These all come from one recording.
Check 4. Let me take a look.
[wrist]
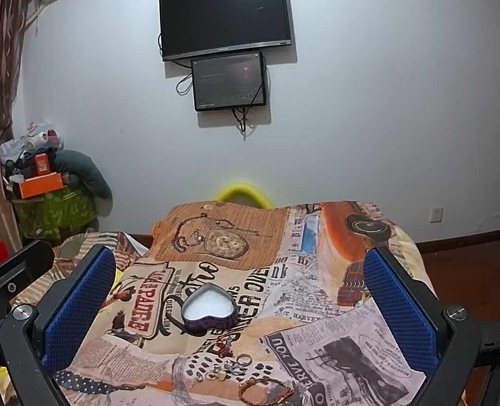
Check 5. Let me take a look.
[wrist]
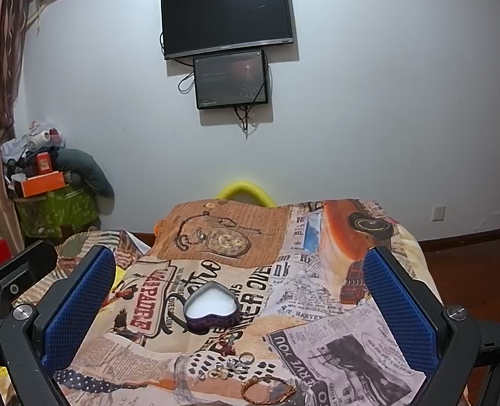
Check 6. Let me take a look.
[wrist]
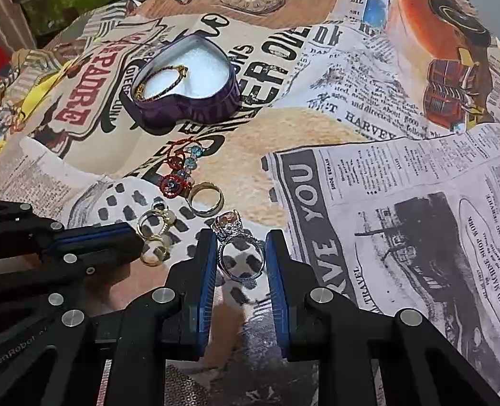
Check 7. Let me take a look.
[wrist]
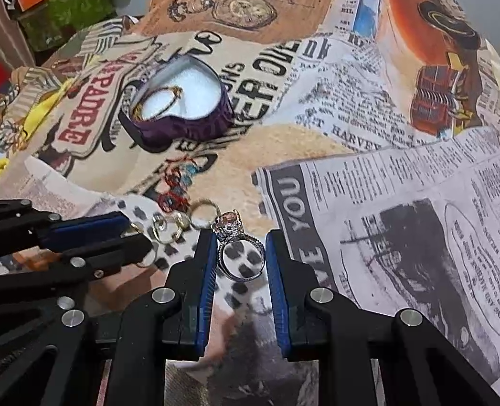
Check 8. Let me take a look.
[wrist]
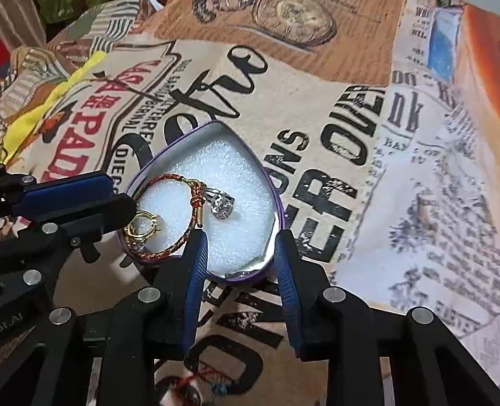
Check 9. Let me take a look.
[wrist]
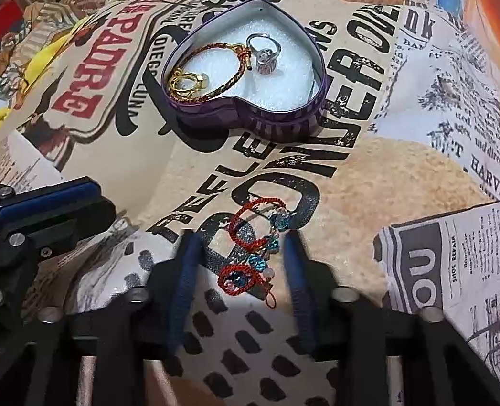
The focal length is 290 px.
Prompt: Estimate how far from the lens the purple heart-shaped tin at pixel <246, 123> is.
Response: Roughly 0.18 m.

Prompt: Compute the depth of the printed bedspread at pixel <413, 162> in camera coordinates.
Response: The camera is 0.14 m from the printed bedspread at pixel <413, 162>.

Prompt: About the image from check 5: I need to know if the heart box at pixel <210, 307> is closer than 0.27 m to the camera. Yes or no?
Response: No.

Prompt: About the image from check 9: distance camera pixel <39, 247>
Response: Around 0.09 m.

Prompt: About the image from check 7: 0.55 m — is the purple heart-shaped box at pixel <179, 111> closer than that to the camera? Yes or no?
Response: Yes.

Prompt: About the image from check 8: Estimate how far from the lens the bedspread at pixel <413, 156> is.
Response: 0.22 m from the camera.

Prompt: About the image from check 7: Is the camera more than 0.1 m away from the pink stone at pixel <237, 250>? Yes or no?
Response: Yes.

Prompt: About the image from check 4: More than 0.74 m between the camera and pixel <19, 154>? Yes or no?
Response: Yes.

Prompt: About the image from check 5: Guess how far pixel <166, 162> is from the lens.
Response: About 1.76 m from the camera.

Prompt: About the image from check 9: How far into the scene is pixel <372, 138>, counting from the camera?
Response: 0.16 m, roughly.

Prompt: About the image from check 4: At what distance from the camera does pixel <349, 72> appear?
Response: Somewhere near 1.44 m.

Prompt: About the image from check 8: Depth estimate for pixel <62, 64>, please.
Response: That's 0.69 m.

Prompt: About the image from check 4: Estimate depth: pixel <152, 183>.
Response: It's about 1.81 m away.

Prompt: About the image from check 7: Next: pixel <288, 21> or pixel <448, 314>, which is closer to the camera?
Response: Pixel <448, 314> is nearer.

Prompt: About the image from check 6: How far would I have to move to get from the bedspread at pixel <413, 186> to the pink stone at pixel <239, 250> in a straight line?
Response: I get 0.15 m.

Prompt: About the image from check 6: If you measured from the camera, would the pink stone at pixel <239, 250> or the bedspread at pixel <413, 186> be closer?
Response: The closer one is the pink stone.

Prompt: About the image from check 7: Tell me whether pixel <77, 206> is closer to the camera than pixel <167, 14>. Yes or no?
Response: Yes.

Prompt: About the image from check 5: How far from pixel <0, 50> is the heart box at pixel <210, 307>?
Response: 2.39 m or so.

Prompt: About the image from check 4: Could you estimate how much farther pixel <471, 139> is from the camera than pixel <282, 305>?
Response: Pixel <471, 139> is 0.90 m farther back.

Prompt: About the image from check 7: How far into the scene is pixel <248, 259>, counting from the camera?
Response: I'd say 0.18 m.

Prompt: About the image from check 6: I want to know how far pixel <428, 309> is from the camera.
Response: 0.15 m.

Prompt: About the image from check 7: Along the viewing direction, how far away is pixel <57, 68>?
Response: Around 0.85 m.

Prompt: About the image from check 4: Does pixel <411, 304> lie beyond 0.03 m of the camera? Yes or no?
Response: Yes.

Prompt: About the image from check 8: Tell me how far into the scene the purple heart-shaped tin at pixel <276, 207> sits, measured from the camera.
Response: The camera is 0.17 m from the purple heart-shaped tin at pixel <276, 207>.

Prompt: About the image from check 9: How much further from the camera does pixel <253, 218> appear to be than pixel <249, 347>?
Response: Roughly 0.02 m.

